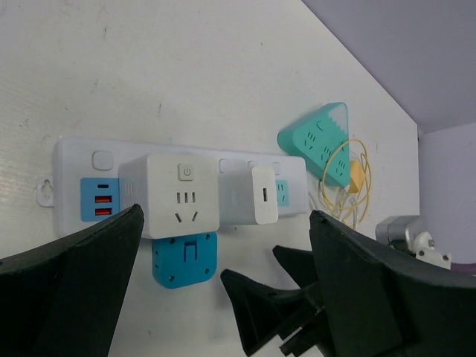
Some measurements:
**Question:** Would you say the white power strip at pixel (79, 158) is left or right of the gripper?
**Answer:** Hmm, left.

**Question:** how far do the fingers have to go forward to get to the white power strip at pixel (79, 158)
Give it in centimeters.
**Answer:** Around 9 cm to go.

